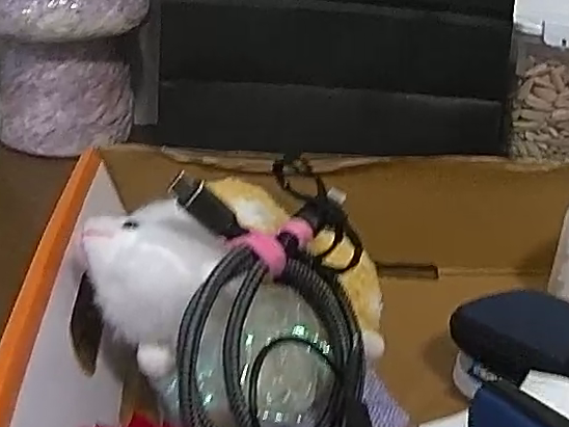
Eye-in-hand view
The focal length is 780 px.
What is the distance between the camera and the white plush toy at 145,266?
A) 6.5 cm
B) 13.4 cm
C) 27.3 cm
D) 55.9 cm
C) 27.3 cm
